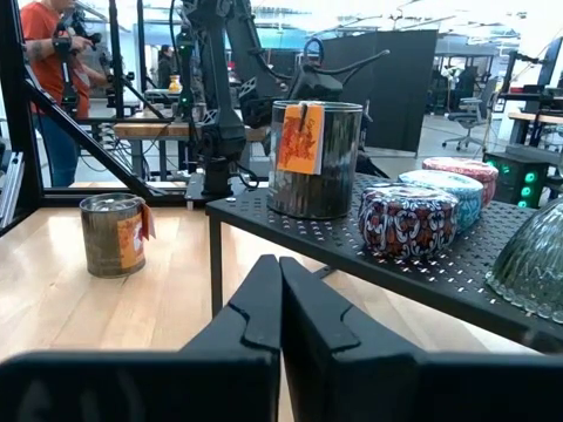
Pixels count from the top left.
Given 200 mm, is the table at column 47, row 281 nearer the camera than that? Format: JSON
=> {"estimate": false}
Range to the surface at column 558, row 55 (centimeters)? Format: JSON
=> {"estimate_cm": 342.7}
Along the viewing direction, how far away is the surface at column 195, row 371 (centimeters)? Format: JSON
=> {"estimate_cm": 3.4}
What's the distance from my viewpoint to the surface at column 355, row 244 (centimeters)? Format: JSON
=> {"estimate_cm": 29.4}
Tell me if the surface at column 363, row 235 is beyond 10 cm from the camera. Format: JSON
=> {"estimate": true}
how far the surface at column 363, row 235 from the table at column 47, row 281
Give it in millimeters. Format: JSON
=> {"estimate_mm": 398}
